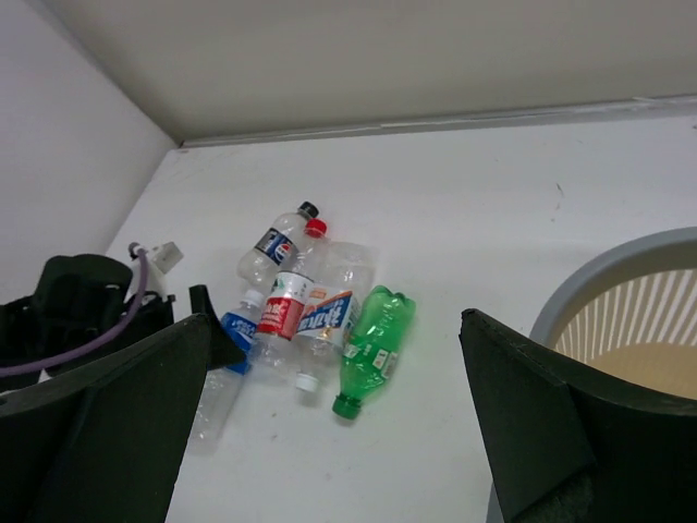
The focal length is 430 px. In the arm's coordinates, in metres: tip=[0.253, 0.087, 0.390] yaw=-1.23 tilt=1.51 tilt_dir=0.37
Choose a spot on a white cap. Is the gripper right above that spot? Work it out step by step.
White cap: at (306, 381)
Where the gripper would land: (479, 485)
Offset right in the image ≈ -0.175 m
Offset up in the image ≈ 0.116 m
Image right, in the arm's axes = (cos(yaw), sin(yaw)) = (cos(-1.23), sin(-1.23)) = (0.334, -0.942)
Image up, in the arm's axes = (-sin(yaw), cos(yaw)) = (0.942, 0.334)
Move = offset right × image right + offset up × image up = -0.175 × (0.334, -0.942) + 0.116 × (0.942, 0.334) = (0.051, 0.204) m
New position = tip + move = (0.253, 0.087) + (0.051, 0.204) = (0.304, 0.291) m
Length of the move = √(0.051² + 0.204²) = 0.210 m
Lined up (within 0.02 m)? 0.210 ≥ 0.02, so no
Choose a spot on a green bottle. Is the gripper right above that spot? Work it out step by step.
Green bottle: at (368, 360)
Where the gripper would land: (479, 485)
Offset right in the image ≈ -0.096 m
Offset up in the image ≈ 0.130 m
Image right, in the arm's axes = (cos(yaw), sin(yaw)) = (cos(-1.23), sin(-1.23)) = (0.334, -0.942)
Image up, in the arm's axes = (-sin(yaw), cos(yaw)) = (0.942, 0.334)
Move = offset right × image right + offset up × image up = -0.096 × (0.334, -0.942) + 0.130 × (0.942, 0.334) = (0.090, 0.134) m
New position = tip + move = (0.253, 0.087) + (0.090, 0.134) = (0.343, 0.221) m
Length of the move = √(0.090² + 0.134²) = 0.161 m
Lined up (within 0.02 m)? 0.161 ≥ 0.02, so no
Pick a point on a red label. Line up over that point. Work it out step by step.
Red label: at (281, 315)
Where the gripper would land: (479, 485)
Offset right in the image ≈ -0.209 m
Offset up in the image ≈ 0.204 m
Image right, in the arm's axes = (cos(yaw), sin(yaw)) = (cos(-1.23), sin(-1.23)) = (0.334, -0.942)
Image up, in the arm's axes = (-sin(yaw), cos(yaw)) = (0.942, 0.334)
Move = offset right × image right + offset up × image up = -0.209 × (0.334, -0.942) + 0.204 × (0.942, 0.334) = (0.122, 0.265) m
New position = tip + move = (0.253, 0.087) + (0.122, 0.265) = (0.375, 0.352) m
Length of the move = √(0.122² + 0.265²) = 0.292 m
Lined up before the move (within 0.02 m)? 0.292 ≥ 0.02, so no
